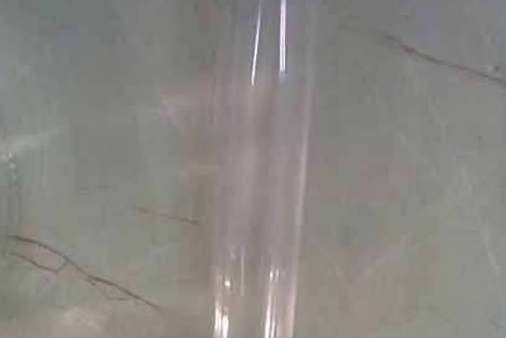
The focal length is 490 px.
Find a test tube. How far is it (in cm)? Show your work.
Position in the image: (265, 65)
Edges: (215, 222), (300, 227)
Apparent size = sqrt((300 - 215)**2 + (227 - 222)**2) = 85 px
Real size ~ 1.5 cm
Depth = focal length * real size / apparent size = 490 * 1.5 / 85 = 8.6 cm
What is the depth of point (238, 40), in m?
0.085
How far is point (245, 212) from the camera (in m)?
0.088
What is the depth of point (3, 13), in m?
0.086
